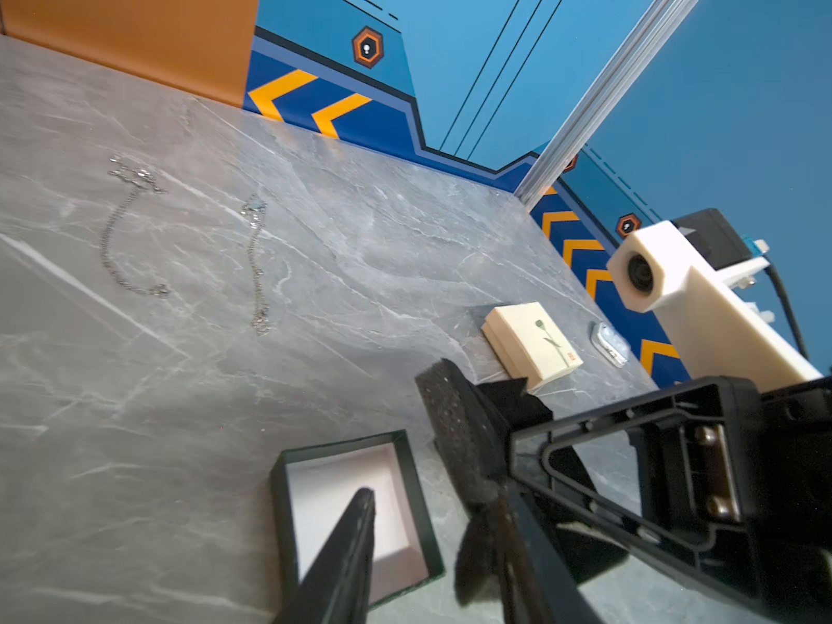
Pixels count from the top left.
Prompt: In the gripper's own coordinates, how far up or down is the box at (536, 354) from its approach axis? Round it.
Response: 0.12 meters down.

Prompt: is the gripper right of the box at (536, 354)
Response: No.

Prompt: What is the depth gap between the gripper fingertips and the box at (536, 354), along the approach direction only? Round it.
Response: 0.24 meters.

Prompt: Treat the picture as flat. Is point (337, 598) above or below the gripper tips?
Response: Below.

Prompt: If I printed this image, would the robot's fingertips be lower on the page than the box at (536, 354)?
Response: Yes.

